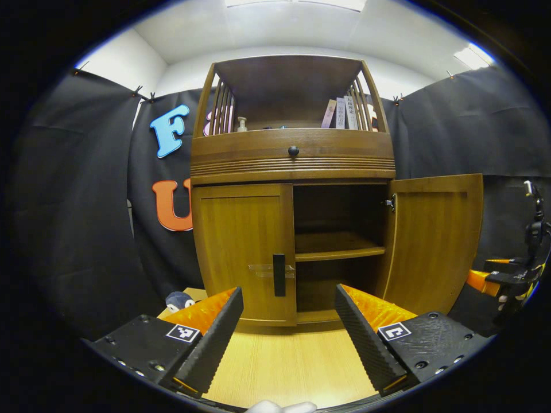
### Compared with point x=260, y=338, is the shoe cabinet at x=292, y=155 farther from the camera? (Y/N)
N

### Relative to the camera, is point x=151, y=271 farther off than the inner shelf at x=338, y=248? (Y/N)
Y

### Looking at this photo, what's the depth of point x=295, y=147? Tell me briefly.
By my estimate, point x=295, y=147 is 396 mm from the camera.

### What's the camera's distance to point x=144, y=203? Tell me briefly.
The range from the camera to point x=144, y=203 is 787 mm.

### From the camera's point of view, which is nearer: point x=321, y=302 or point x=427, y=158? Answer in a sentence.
Measured from the camera, the closer of point x=321, y=302 and point x=427, y=158 is point x=321, y=302.

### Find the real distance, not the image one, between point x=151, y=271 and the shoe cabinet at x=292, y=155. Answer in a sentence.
From point x=151, y=271 to the shoe cabinet at x=292, y=155 it is 1009 mm.

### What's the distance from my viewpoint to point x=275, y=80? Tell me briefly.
Point x=275, y=80 is at a depth of 580 mm.

